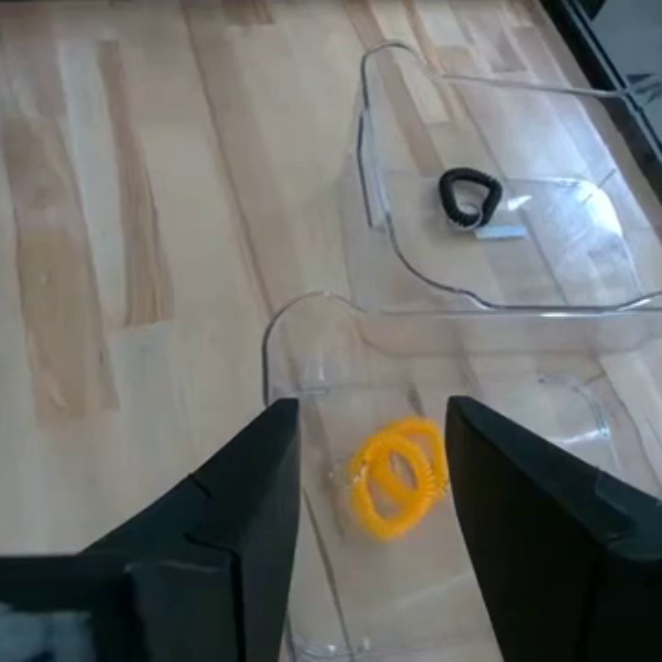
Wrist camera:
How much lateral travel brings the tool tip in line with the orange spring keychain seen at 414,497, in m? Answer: right: 0.037
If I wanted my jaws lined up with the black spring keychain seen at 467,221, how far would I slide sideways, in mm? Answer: right: 90
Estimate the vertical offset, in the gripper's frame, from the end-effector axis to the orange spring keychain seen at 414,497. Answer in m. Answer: down: 0.151
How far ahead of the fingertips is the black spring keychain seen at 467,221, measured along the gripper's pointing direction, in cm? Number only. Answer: 33.8
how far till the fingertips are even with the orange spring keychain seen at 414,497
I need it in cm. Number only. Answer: 18.4
